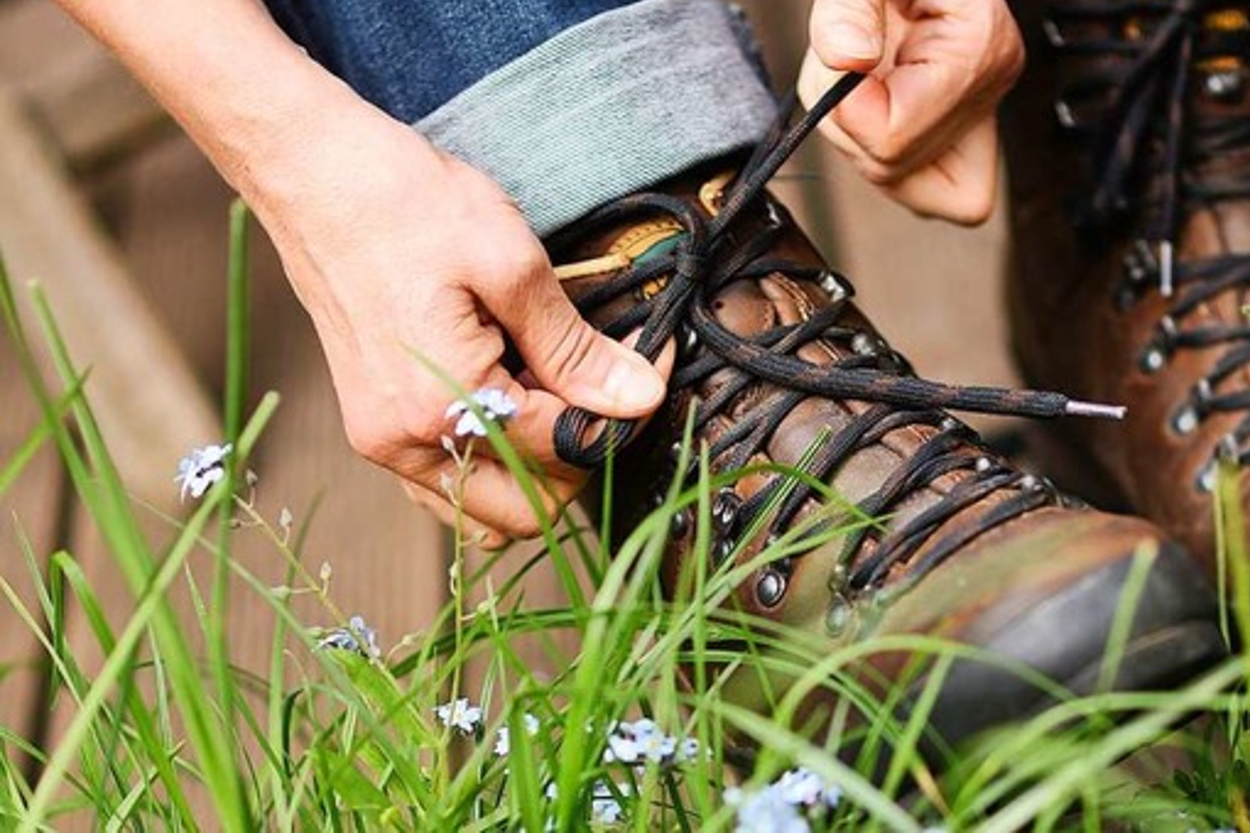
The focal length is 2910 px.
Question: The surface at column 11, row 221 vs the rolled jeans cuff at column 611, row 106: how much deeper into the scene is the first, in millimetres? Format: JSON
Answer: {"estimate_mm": 297}

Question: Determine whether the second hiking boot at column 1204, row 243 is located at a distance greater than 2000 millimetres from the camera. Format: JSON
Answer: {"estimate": false}

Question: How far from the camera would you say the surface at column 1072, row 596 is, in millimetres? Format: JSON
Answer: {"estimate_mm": 770}

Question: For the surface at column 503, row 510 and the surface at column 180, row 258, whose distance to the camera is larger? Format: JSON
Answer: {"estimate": "surface at column 180, row 258"}

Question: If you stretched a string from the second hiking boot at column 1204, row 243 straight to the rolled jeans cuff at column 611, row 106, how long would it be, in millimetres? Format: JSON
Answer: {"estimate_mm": 215}

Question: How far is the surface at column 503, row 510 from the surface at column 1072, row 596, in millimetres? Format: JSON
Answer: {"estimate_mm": 179}

